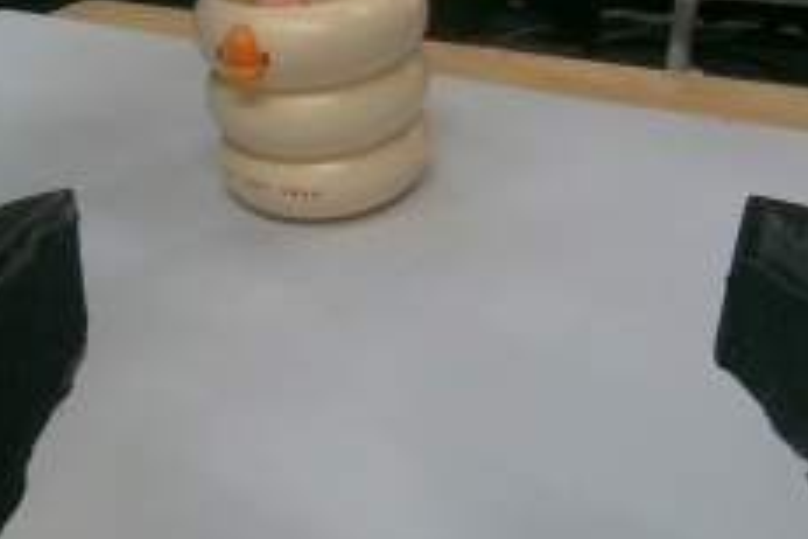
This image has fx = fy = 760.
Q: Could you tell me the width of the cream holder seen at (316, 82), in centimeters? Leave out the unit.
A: 9.3
